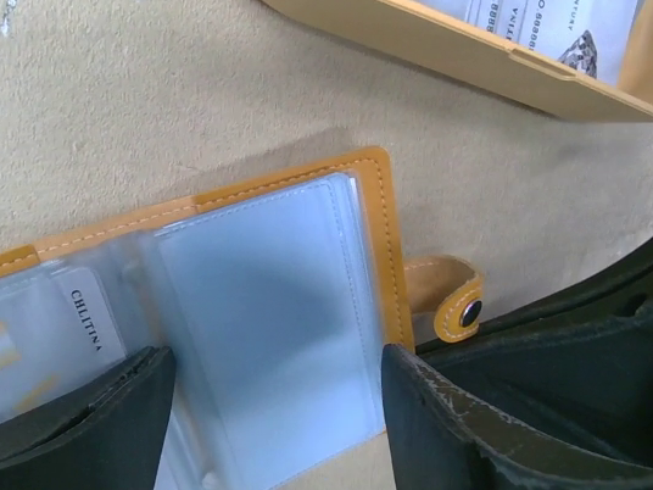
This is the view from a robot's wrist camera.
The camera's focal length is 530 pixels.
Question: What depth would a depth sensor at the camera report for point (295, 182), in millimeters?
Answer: 152

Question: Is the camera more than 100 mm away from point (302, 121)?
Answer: yes

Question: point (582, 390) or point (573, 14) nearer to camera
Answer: point (582, 390)

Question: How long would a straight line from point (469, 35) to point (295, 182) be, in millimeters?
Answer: 58

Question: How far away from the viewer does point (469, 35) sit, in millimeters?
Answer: 128

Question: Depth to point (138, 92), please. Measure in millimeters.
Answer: 135

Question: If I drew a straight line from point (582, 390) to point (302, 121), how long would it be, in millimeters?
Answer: 112

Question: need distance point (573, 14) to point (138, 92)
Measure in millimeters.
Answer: 149

